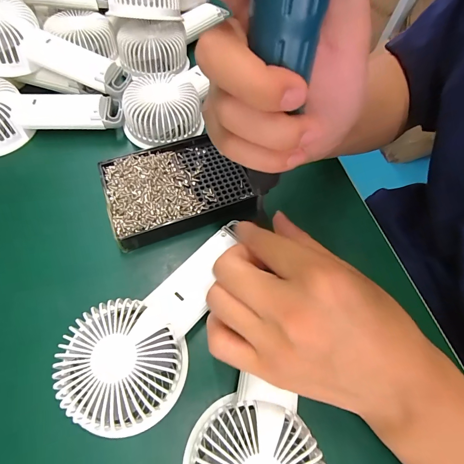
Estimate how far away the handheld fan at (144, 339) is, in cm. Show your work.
Edge pixels: (220, 229), (147, 430)
Actual size ≈ 16.2 cm
Size in the image = sqrt((220 - 147)^2 + (430 - 229)^2) = 214 px
Focal length ≈ 300 px
Distance = focal length * actual size / size in the image = 300 * 16.2 / 214 = 22.7 cm
